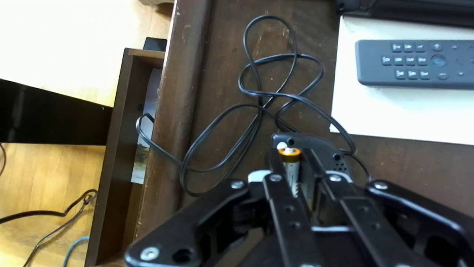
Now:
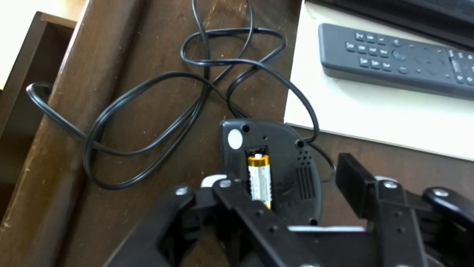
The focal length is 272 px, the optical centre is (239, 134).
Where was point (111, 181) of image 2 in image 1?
[198, 188]
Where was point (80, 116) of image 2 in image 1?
[173, 145]
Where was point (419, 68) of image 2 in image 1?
[461, 71]
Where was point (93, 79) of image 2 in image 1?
[177, 116]
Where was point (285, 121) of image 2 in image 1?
[331, 131]
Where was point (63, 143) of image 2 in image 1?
[164, 165]
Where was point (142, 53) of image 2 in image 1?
[208, 87]
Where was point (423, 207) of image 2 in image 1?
on the gripper
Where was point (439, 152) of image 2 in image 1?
out of view
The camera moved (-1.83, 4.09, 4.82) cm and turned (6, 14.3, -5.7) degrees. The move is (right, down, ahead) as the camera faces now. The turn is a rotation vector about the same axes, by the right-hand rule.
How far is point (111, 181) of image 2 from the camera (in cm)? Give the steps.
Match in image 1: (198, 188)
Lens distortion: small
With the camera's turn undone = (198, 188) rotated by (-6, -14.3, 5.7) degrees = (115, 215)
Parallax in y = 215 - 181 = 34 px
Pixels from centre = 215 - 134 = 81 px
Depth = (focal length * move down - pixels from centre * move ahead) / parallax = (272 * 4.09 - 81 * 4.82) / 34 = (1112.48 - 390.42) / 34 = 722.06 / 34 = 21.2 cm
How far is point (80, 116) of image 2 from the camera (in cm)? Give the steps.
Match in image 1: (173, 145)
Lens distortion: small
With the camera's turn undone = (173, 145) rotated by (-6, -14.3, 5.7) degrees = (91, 165)
Parallax in y = 165 - 116 = 49 px
Pixels from centre = 165 - 134 = 31 px
Depth = (focal length * move down - pixels from centre * move ahead) / parallax = (272 * 4.09 - 31 * 4.82) / 49 = (1112.48 - 149.42) / 49 = 963.06 / 49 = 19.7 cm
